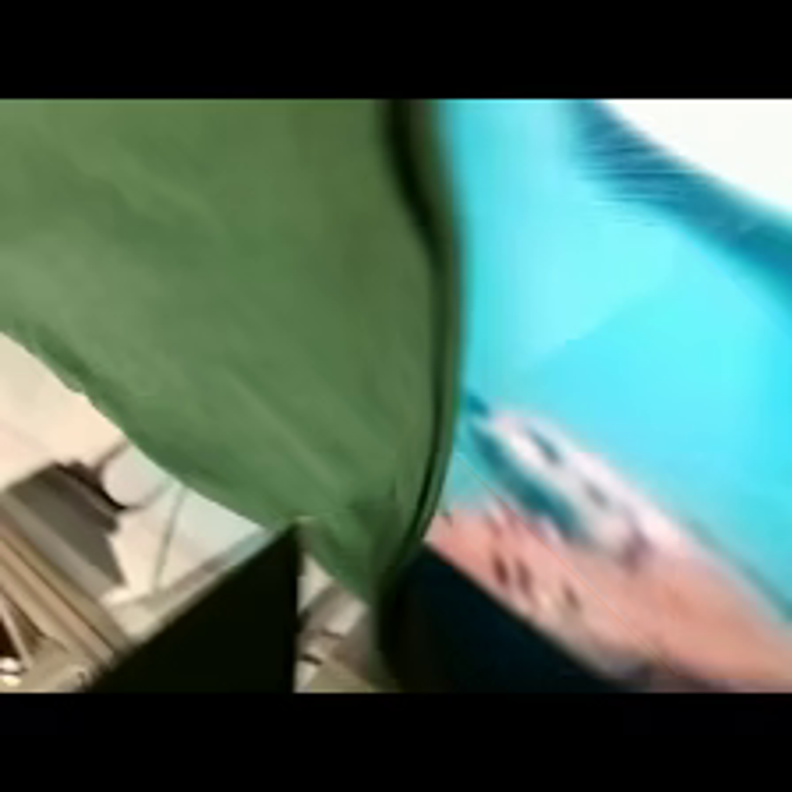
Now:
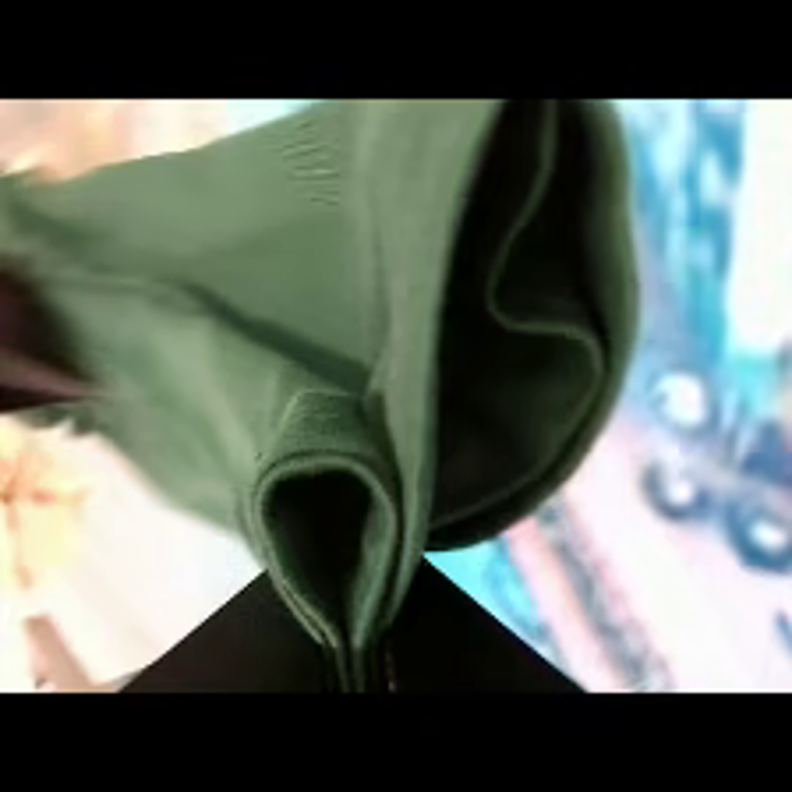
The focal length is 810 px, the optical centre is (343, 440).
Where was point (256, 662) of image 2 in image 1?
on the gripper
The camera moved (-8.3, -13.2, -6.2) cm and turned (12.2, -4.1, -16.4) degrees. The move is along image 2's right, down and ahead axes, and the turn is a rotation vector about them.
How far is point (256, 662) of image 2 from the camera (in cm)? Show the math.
Same point in image 1: it moves with the camera, so can't triangulate
Depth ≈ 12.9 cm
